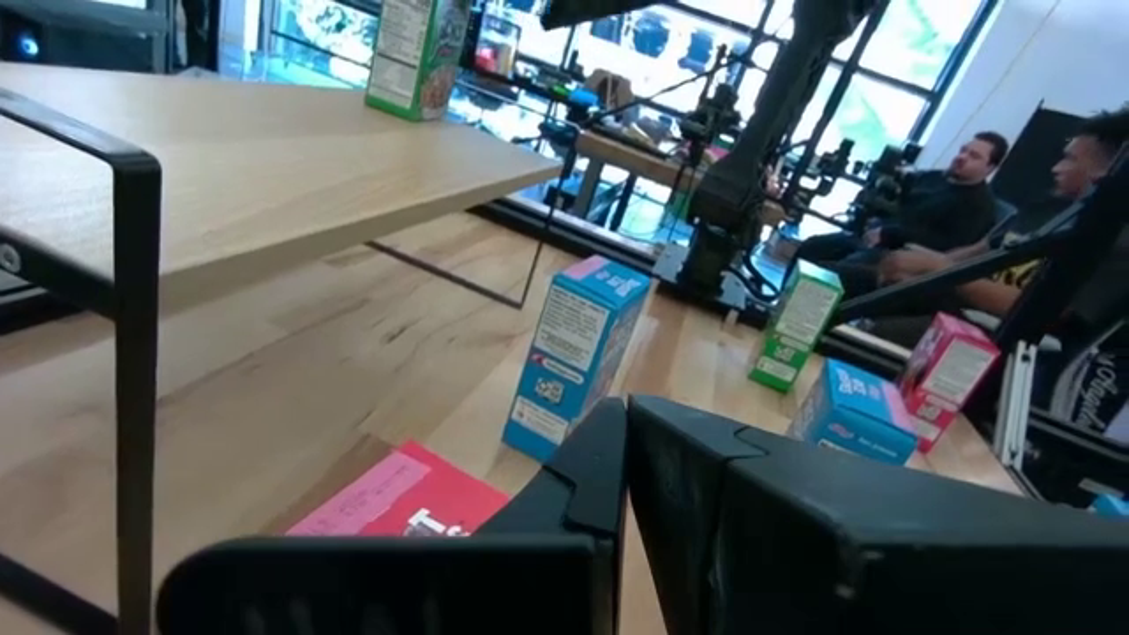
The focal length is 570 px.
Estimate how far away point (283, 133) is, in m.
0.31
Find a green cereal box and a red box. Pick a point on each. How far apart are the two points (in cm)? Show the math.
Green cereal box: at (420, 32), depth ≈ 41.9 cm
Red box: at (955, 355), depth ≈ 52.7 cm
Difference in the image plane ≈ 52.9 cm
Depth difference = 52.7 − 41.9 = 10.8 cm
Distance = √(difference in the image plane² + depth difference²) = √(52.9² + 10.8²) = 54.0 cm
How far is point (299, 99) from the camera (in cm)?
38.7
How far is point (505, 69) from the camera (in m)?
3.35
